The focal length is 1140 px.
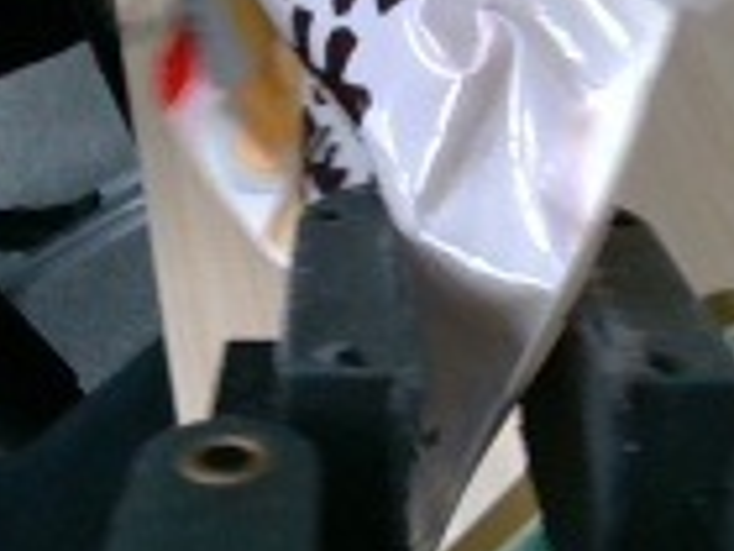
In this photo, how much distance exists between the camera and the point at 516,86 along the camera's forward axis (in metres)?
0.088

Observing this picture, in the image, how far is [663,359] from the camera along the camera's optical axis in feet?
0.255

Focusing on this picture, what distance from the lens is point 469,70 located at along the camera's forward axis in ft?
0.297

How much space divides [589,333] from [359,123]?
1.15 inches

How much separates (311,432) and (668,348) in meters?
0.025

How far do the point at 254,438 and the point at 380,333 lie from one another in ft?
0.041

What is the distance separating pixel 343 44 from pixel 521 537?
12.9 centimetres

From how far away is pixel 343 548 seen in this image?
0.250 ft

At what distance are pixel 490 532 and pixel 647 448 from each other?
0.145 meters

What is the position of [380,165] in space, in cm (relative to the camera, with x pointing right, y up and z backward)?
(0.1, 1.0, -9.7)

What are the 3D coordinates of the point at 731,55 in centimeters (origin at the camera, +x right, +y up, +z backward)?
(7.9, 4.8, -24.5)

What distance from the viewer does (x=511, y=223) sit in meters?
0.088

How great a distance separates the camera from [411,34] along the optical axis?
0.309ft

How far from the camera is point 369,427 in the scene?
0.243ft

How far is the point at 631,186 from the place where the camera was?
242 mm

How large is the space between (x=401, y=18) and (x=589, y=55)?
0.019 meters

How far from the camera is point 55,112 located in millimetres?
1499

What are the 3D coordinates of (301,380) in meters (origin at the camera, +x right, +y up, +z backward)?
(-0.004, -0.007, -0.074)
